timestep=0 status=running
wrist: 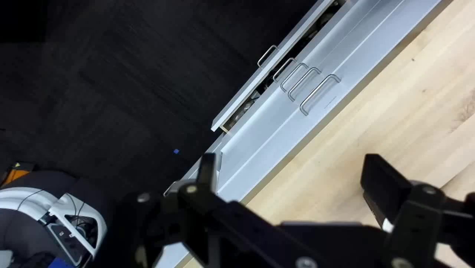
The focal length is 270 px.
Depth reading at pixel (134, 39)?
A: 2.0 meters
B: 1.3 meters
B
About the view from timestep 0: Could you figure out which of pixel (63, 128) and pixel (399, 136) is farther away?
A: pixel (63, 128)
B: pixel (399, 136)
A
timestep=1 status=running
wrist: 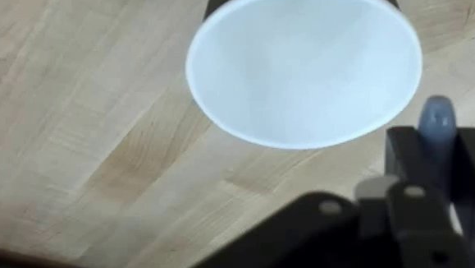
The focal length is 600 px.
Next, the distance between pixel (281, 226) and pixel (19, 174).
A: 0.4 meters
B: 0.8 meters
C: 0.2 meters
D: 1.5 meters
A
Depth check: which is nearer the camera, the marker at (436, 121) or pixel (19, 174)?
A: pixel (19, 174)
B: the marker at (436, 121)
B
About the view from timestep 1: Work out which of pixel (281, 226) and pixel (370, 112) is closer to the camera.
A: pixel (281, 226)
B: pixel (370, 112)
A
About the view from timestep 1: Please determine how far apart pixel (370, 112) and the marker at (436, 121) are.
0.1 meters.
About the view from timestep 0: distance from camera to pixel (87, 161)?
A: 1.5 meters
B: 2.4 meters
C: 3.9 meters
A
